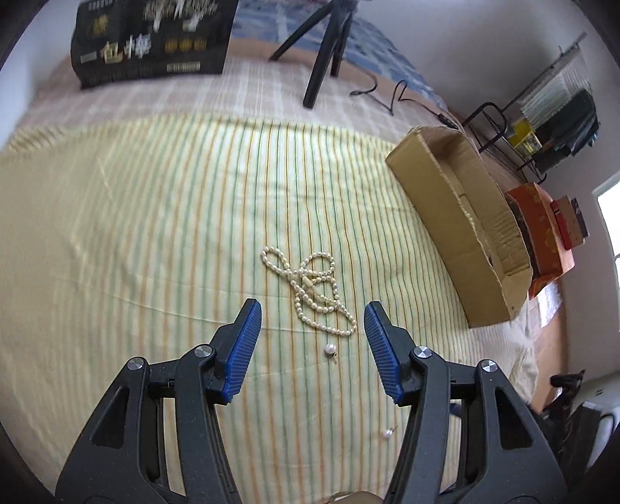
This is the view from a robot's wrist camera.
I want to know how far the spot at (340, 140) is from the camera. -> Approx. 26.4 cm
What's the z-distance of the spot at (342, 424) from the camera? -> Approx. 15.2 cm
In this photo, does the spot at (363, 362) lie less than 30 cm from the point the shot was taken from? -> Yep
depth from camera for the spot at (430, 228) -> Approx. 25.8 cm
